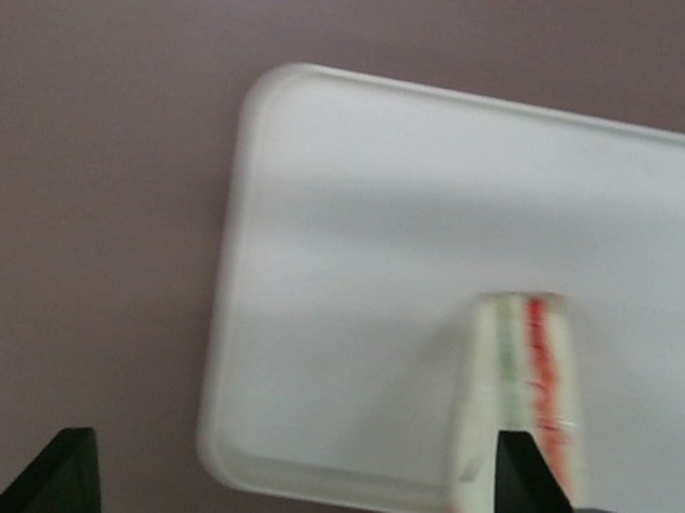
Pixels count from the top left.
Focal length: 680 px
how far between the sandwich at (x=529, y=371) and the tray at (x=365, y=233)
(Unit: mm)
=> Just about 131 millimeters.
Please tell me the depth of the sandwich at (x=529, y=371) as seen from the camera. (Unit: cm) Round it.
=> Depth: 41 centimeters.
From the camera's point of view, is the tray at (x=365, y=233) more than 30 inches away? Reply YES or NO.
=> NO
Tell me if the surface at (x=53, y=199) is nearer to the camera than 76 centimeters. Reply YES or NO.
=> YES
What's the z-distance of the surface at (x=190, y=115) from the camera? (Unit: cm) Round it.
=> About 38 centimeters.
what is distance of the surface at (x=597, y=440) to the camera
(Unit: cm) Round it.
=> Estimated at 43 centimeters.
